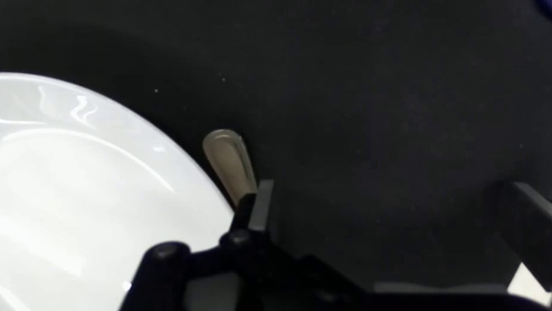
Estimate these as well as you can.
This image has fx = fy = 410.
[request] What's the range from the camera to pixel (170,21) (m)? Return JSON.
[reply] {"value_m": 0.159}
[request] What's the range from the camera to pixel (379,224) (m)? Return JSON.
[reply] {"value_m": 0.171}
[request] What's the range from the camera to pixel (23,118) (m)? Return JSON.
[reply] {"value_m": 0.187}
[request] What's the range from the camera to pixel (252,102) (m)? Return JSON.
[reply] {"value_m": 0.163}
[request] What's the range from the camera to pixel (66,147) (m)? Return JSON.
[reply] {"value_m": 0.191}
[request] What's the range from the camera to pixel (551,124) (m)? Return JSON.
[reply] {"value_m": 0.138}
